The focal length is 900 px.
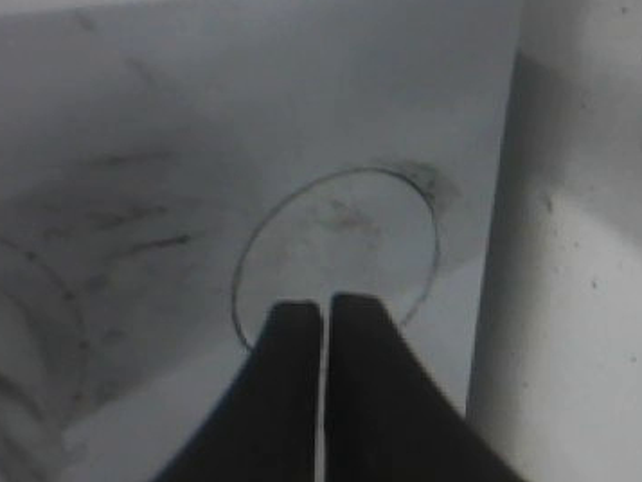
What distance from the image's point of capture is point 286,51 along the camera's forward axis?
0.386 ft

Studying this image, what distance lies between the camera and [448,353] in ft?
0.53

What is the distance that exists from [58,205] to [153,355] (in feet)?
0.10

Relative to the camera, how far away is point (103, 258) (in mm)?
120

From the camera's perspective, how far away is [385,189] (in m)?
0.14

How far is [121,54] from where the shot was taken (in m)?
0.11

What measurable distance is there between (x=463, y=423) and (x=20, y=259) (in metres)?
0.06

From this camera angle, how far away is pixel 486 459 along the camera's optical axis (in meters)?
0.08

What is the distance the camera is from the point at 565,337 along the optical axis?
167 millimetres

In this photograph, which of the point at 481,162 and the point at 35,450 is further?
the point at 481,162

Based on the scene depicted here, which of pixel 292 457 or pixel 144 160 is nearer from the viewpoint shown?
pixel 292 457

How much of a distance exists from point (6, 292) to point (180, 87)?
34 mm

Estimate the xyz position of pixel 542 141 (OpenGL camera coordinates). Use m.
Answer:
(0.040, 0.018, -0.161)

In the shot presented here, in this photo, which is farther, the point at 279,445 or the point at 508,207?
the point at 508,207

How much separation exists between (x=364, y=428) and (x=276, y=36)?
0.05 metres

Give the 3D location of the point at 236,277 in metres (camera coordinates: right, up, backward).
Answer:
(-0.012, -0.005, -0.132)

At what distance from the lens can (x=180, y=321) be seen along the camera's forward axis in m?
0.13

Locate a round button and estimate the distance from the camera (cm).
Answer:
(340, 236), 13.7 cm
